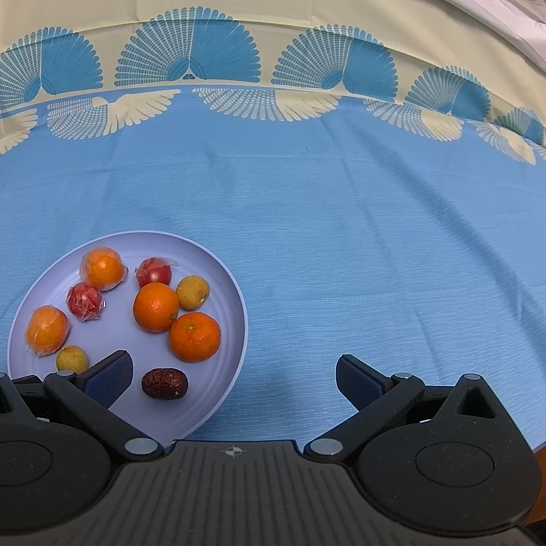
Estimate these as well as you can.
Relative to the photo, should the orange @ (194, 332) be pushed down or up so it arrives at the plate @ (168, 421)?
Down.

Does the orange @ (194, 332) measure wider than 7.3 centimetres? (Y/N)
N.

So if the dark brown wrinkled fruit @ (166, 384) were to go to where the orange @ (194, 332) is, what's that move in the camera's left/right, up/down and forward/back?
Right 1.8 centimetres / up 3.3 centimetres / forward 1.2 centimetres.

